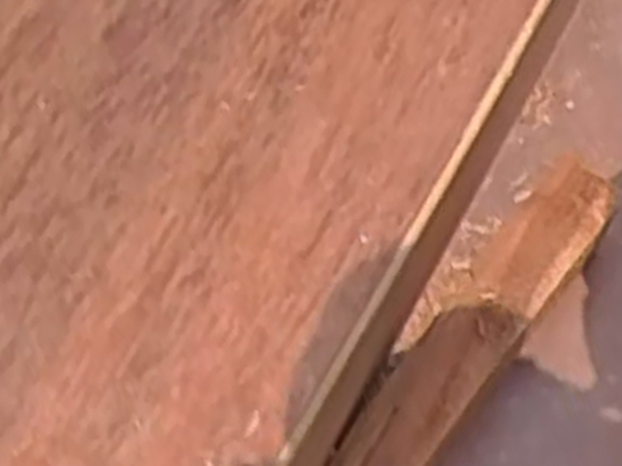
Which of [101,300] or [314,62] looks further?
[314,62]

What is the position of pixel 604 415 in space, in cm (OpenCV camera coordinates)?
(17.7, 11.0, 67.5)

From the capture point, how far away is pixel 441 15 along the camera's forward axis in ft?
1.865

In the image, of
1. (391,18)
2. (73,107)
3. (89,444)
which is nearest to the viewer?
(89,444)

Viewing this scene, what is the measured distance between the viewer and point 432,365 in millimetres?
609

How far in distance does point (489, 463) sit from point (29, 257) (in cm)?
30.6

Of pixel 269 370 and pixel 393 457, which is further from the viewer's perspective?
pixel 393 457

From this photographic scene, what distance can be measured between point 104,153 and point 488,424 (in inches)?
11.61

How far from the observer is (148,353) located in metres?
0.466

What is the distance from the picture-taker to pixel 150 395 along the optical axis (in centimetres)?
46.1

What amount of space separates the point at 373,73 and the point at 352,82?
12 mm

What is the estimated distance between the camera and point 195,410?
0.455 m

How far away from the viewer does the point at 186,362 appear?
18.23 inches

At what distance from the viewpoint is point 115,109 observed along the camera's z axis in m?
0.531

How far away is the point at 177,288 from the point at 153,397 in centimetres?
5.1

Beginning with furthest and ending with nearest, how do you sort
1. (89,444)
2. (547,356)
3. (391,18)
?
(547,356) → (391,18) → (89,444)

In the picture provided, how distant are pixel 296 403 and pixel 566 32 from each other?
0.463 metres

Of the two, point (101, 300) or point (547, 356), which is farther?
point (547, 356)

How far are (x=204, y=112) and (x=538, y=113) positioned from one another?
1.099 feet

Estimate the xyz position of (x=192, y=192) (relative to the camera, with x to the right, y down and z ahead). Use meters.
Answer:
(-0.053, -0.018, 0.508)

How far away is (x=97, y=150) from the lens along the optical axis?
1.658 feet

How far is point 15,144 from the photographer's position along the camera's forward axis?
0.517 metres

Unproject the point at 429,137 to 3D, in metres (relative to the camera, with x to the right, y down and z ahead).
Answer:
(0.055, -0.044, 0.528)
